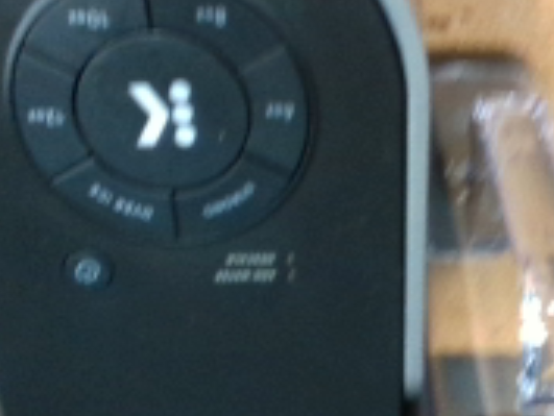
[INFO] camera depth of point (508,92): 49.5 cm.
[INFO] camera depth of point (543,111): 37.3 cm.
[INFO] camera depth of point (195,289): 24.3 cm.
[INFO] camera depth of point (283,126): 21.6 cm.
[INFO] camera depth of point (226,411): 26.5 cm.
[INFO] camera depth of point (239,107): 21.5 cm.
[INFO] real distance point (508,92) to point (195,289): 30.0 cm.
